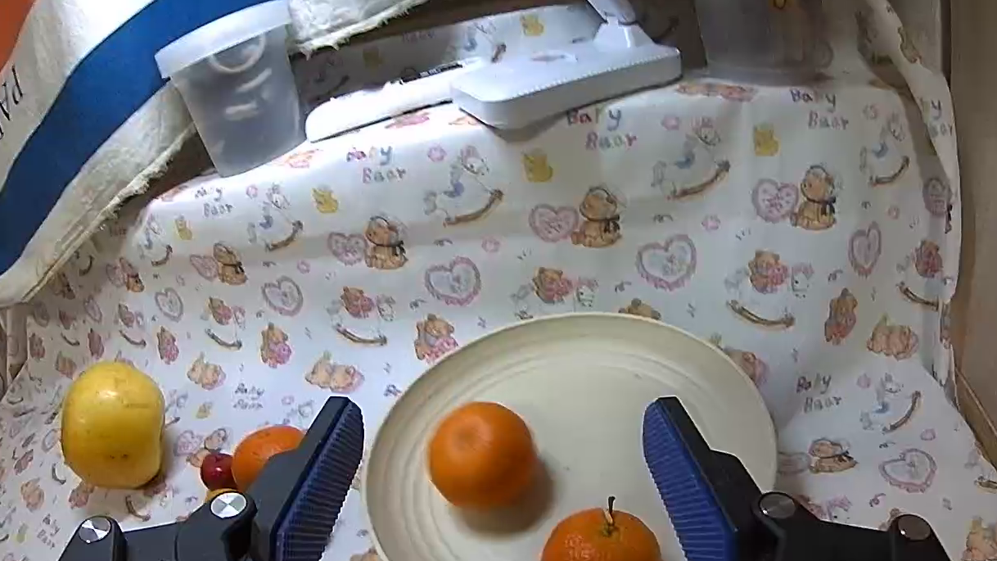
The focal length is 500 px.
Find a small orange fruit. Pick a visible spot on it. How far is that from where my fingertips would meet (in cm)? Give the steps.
Where the fingertips would meet: pixel (508, 410), depth ≈ 12.9 cm
Small orange fruit: pixel (484, 461), depth ≈ 20.8 cm
Ahead = object depth − fingertip depth = 20.8 − 12.9 = 7.9 cm
Right of the fingertips ≈ -1.0 cm
Down from the fingertips ≈ 4.6 cm
Distance = √(ahead² + right² + down²) = √(7.9² + (-1.0)² + 4.6²) = 9.2 cm
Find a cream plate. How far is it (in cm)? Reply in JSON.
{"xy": [584, 379], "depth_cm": 27.8}
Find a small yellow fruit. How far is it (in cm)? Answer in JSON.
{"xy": [115, 401], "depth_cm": 23.2}
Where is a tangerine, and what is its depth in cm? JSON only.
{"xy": [260, 438], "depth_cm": 23.8}
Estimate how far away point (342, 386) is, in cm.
32.5
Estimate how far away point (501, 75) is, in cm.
26.9
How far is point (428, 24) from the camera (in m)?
0.352
